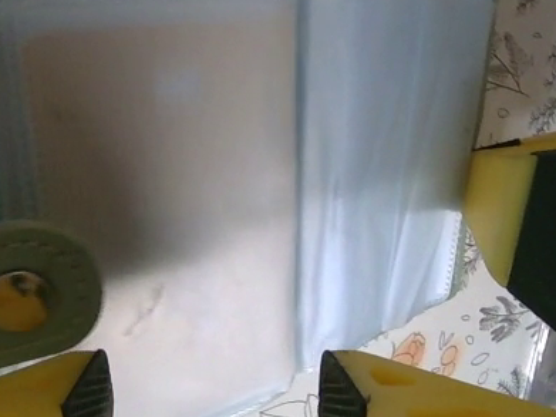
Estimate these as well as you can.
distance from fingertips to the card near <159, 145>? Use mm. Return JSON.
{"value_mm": 42}
